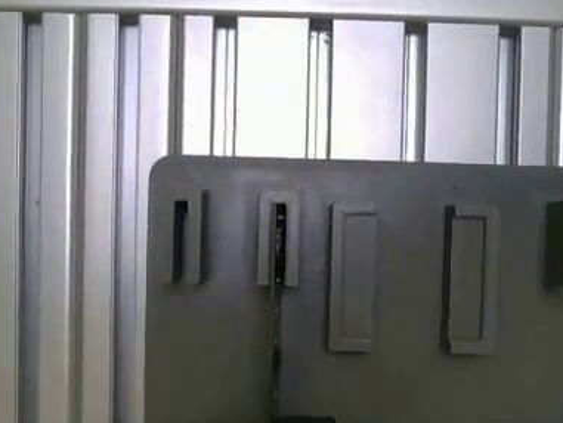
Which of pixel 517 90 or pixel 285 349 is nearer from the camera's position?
pixel 285 349

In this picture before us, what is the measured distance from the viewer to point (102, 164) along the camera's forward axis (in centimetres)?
24.1

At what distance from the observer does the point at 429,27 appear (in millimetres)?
250

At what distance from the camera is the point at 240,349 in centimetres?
23.0

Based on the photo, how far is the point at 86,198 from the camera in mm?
240

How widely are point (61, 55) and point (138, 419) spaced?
0.155 metres

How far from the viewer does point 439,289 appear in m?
0.235

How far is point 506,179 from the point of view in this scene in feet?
0.785

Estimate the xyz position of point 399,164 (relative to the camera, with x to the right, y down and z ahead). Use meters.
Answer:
(0.047, -0.018, 0.238)

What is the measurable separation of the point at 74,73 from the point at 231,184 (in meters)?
0.081

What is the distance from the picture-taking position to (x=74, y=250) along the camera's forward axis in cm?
23.9

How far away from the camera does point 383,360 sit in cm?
23.2

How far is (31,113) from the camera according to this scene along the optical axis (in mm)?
244

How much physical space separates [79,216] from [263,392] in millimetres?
105

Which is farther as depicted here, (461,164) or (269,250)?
(461,164)

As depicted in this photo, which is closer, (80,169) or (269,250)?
(269,250)

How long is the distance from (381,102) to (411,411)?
0.417 feet

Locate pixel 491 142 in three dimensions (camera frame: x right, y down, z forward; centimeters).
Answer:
(8.7, -2.8, 24.7)

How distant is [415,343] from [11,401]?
0.554ft

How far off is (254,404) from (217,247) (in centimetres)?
6.5

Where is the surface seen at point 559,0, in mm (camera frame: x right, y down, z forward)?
(116, -88, 253)
